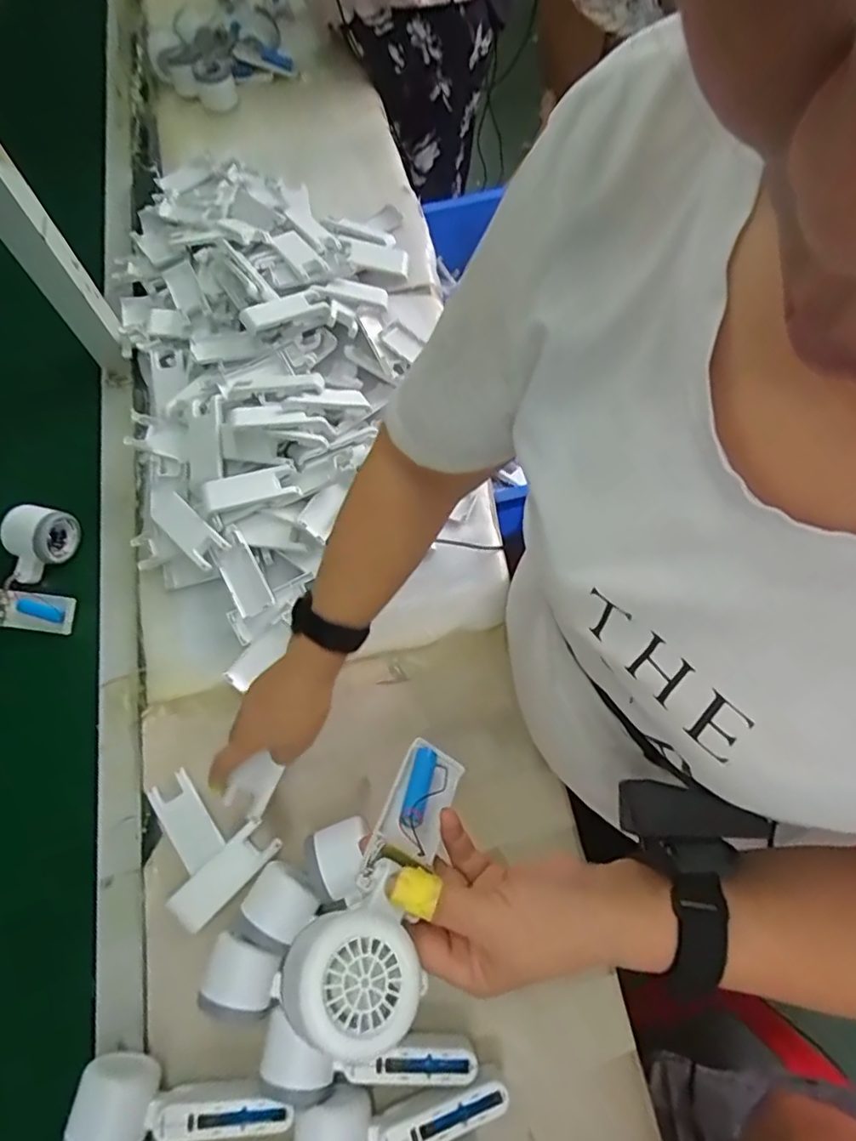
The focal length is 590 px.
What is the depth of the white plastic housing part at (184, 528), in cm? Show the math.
Edge pixels: (150, 493), (216, 560)
Actual size ≈ 10.4 cm
Size in pixels = sqrt((216 - 150)^2 + (560 - 493)^2) = 94 px
Depth = focal length * actual size / size in pixels = 590 * 10.4 / 94 = 65.3 cm
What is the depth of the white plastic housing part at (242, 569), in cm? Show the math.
Edge pixels: (226, 536), (262, 612)
Actual size ≈ 8.9 cm
Size in pixels = sqrt((262 - 226)^2 + (612 - 536)^2) = 84 px
Depth = focal length * actual size / size in pixels = 590 * 8.9 / 84 = 62.5 cm
